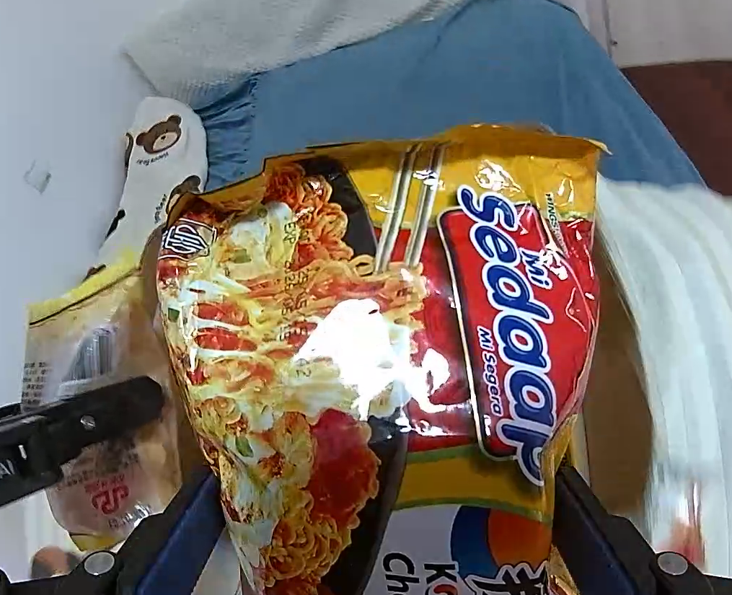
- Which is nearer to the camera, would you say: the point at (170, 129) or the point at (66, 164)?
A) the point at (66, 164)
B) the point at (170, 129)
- A) the point at (66, 164)
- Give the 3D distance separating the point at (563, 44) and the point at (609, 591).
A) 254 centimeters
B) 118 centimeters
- B) 118 centimeters
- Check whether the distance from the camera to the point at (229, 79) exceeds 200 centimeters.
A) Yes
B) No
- B) No
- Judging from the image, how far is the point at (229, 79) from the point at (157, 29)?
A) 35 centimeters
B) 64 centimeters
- A) 35 centimeters
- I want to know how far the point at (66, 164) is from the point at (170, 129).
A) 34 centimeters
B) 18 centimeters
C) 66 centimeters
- A) 34 centimeters
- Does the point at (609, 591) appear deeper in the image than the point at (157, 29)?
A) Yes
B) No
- B) No
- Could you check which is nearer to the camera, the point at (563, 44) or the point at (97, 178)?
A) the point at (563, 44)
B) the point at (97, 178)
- A) the point at (563, 44)
